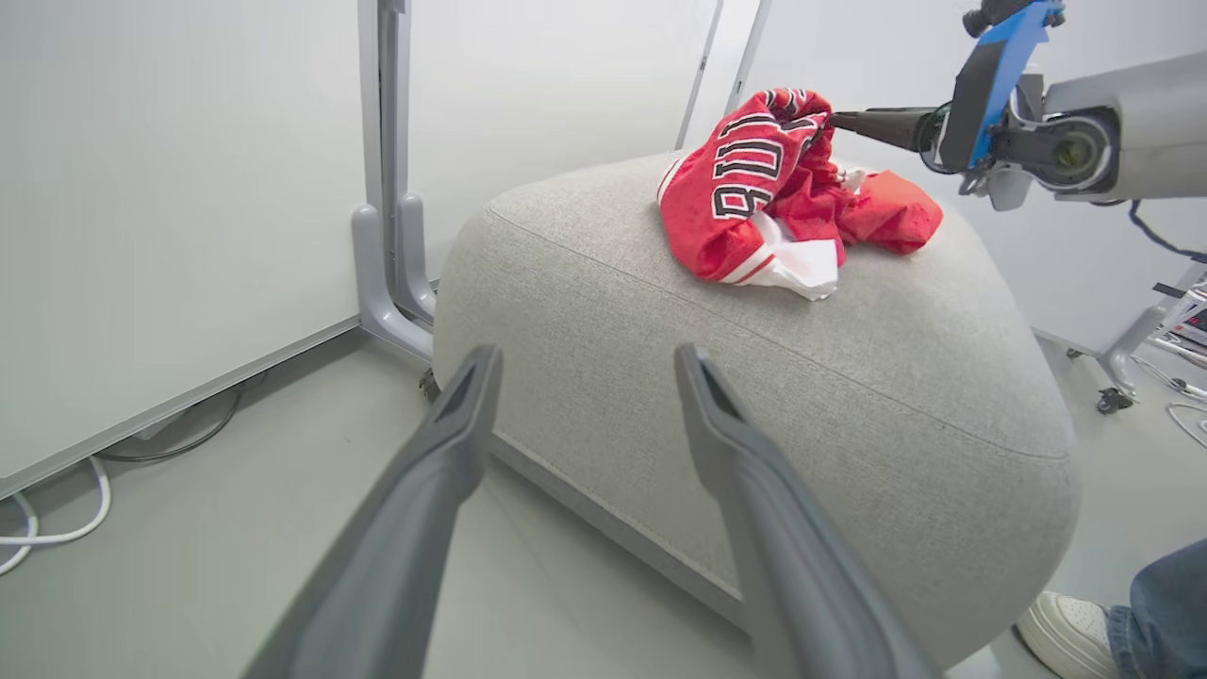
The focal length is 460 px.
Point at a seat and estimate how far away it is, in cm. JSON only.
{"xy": [896, 358], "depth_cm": 30.9}
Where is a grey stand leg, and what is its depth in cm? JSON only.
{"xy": [369, 262], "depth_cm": 64.2}
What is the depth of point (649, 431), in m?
0.370
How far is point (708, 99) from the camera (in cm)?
140.7
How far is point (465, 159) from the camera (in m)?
0.727
